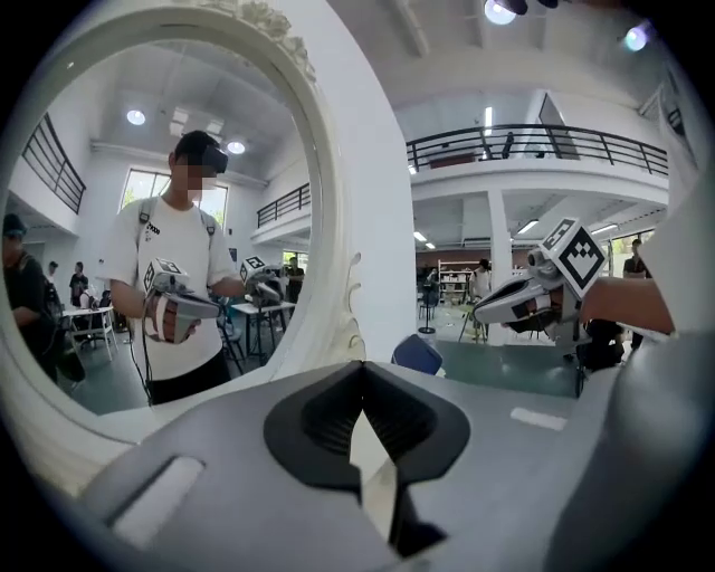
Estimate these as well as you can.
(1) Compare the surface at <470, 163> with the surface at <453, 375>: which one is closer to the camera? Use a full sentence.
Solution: Depth-wise, of the surface at <470, 163> and the surface at <453, 375>, the nearer is the surface at <453, 375>.
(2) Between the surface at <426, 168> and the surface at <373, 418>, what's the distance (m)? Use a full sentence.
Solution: The 3D distance between the surface at <426, 168> and the surface at <373, 418> comes to 3.37 metres.
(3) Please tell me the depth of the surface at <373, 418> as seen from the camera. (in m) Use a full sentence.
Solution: From the lens, the surface at <373, 418> is about 0.09 metres away.
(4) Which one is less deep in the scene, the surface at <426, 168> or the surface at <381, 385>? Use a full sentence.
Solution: In the comparison between the surface at <426, 168> and the surface at <381, 385>, the closer to the camera is the surface at <381, 385>.
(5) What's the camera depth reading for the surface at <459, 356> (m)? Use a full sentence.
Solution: The range from the camera to the surface at <459, 356> is 2.04 metres.
